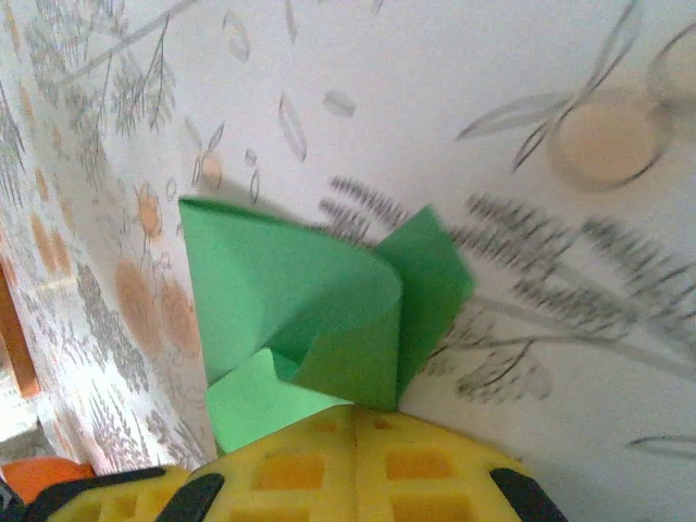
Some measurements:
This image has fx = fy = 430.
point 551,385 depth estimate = 6.1 cm.
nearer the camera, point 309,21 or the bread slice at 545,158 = Bread slice not visible.
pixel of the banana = Not in this picture.
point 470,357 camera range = 7.0 cm.
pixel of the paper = 283,294
